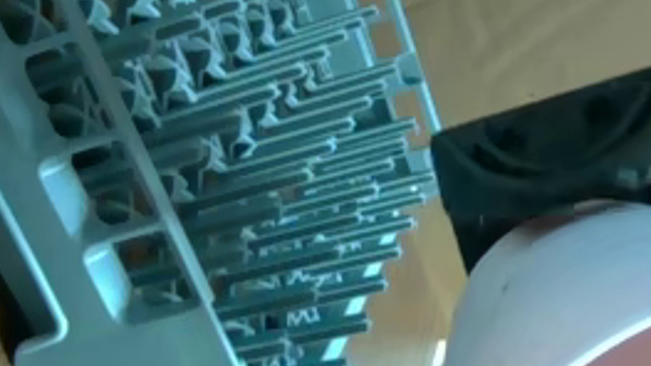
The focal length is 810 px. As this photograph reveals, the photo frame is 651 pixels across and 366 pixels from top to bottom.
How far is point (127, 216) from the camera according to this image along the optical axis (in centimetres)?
34.0

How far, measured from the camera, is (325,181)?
561 mm

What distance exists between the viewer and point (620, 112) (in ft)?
0.562

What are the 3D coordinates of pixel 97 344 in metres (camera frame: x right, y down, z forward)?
(-0.097, 0.071, 0.358)

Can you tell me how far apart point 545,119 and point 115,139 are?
19.5 centimetres

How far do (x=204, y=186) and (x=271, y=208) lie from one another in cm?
4.9

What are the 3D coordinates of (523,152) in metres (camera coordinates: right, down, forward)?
(0.045, -0.007, 0.178)

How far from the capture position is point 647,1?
31.13 inches

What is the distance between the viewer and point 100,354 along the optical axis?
1.180 feet

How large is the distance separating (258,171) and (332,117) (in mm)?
84

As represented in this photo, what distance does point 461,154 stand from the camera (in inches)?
7.23

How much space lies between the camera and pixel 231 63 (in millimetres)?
599

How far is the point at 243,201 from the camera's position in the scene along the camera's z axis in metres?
0.525

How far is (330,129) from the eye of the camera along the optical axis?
58.9cm

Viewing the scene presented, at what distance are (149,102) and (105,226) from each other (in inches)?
6.27

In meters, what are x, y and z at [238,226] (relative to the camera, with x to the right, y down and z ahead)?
(-0.052, 0.028, 0.511)

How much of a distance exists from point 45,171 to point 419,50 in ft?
1.938

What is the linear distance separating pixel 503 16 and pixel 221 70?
0.377 m
